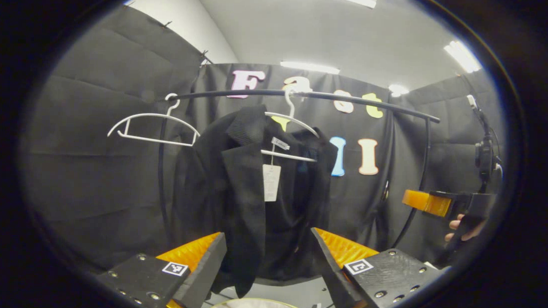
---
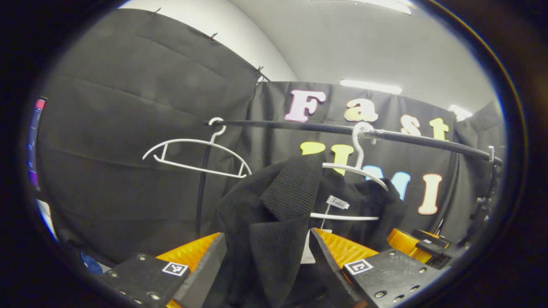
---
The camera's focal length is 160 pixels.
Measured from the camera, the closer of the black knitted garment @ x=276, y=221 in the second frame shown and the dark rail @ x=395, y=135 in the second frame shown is the black knitted garment.
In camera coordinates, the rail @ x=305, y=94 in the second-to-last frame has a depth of 14.4 inches.
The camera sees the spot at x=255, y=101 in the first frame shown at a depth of 44.6 inches.
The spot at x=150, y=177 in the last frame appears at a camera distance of 26.5 inches.
